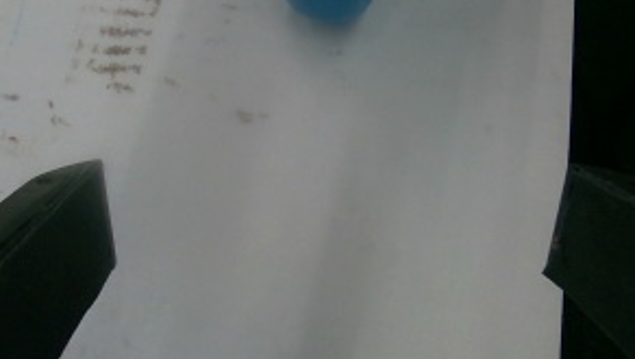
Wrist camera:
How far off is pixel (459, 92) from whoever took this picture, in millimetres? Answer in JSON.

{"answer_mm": 247}

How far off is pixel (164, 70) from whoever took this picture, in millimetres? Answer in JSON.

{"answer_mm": 244}

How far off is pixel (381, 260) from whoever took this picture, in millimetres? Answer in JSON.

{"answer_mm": 226}

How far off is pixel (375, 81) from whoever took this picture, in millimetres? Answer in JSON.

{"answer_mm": 247}

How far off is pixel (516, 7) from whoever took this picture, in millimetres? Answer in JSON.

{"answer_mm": 260}

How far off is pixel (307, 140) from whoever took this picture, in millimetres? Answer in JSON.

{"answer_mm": 238}

